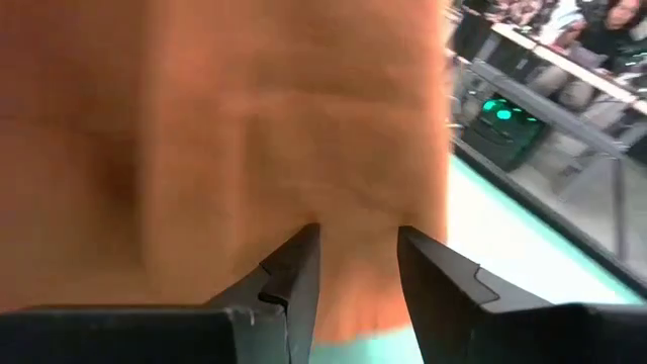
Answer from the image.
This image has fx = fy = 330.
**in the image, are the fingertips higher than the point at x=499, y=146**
No.

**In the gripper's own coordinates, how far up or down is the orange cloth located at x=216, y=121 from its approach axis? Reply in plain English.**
The gripper's vertical error to the orange cloth located at x=216, y=121, expressed in its own frame, is 3.7 cm up.

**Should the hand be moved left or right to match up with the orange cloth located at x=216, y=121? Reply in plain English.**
To reach the orange cloth located at x=216, y=121, the hand has to go left.

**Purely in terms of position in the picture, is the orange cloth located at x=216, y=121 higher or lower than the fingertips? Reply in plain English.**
The orange cloth located at x=216, y=121 is higher in the picture.

